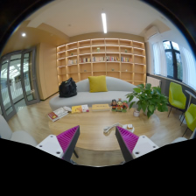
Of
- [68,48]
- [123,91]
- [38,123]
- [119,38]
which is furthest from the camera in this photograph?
[68,48]

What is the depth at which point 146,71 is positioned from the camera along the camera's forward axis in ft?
8.59

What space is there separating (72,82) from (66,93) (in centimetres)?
24.2

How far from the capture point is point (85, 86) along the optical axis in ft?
5.75

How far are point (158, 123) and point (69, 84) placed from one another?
148.4 centimetres

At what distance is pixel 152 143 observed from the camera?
67 mm

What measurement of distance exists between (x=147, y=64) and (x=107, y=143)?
3343mm

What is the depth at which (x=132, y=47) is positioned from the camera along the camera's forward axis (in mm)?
2314

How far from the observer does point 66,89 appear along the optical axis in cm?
133.4

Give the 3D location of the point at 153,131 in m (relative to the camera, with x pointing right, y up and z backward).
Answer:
(0.469, -0.287, -0.466)

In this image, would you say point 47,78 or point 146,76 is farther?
point 146,76

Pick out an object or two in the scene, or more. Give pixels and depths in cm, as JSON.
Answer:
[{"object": "sofa", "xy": [97, 95], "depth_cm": 142.9}]

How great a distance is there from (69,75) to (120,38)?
2.69m

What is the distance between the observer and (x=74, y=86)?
146.7 centimetres

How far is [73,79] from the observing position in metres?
3.20

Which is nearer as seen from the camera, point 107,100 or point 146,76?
point 107,100

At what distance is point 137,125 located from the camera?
0.58 m

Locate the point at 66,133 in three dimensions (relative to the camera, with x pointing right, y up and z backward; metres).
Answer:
(-0.056, -0.062, -0.114)
